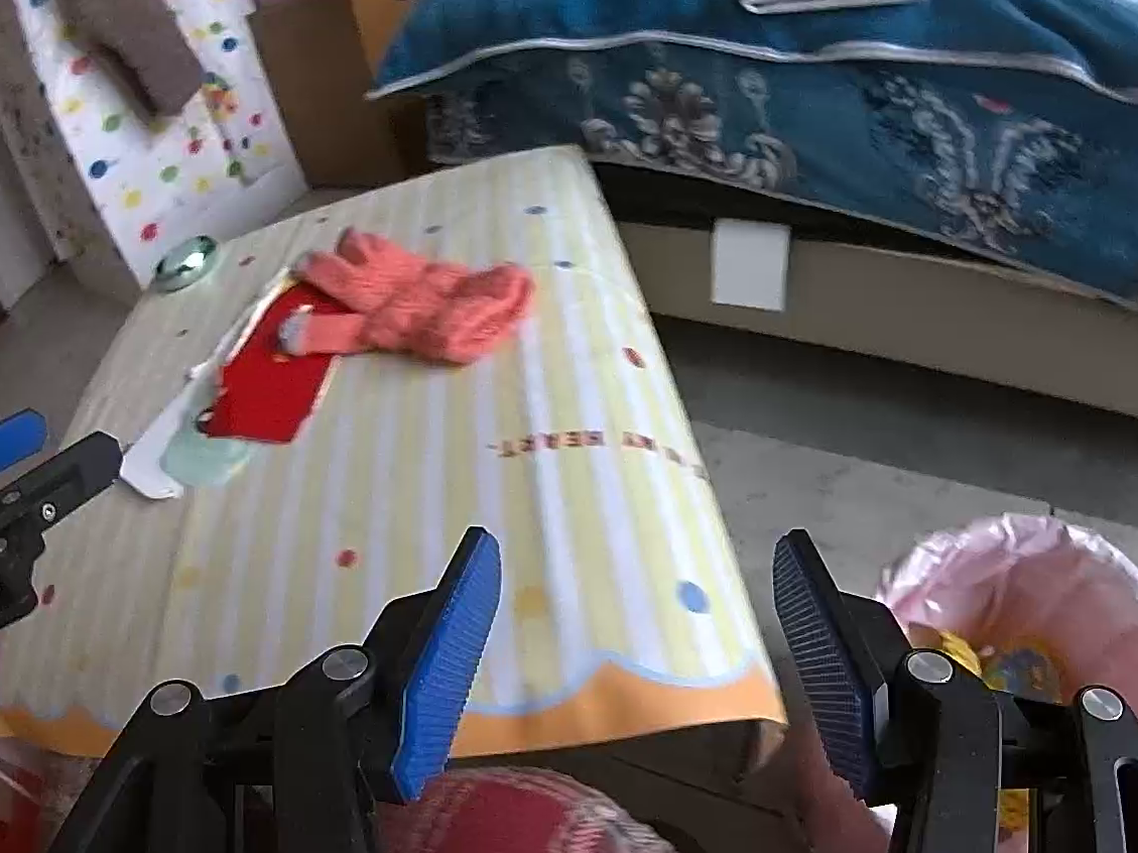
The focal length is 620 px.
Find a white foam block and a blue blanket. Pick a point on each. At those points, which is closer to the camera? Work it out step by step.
White foam block: at (747, 253), depth ≈ 64.5 cm
Blue blanket: at (1071, 108), depth ≈ 37.9 cm
Compare the depths: 37.9 < 64.5
Closer to the camera: blue blanket
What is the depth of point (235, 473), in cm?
29.2
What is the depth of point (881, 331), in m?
0.664
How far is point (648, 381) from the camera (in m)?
0.347
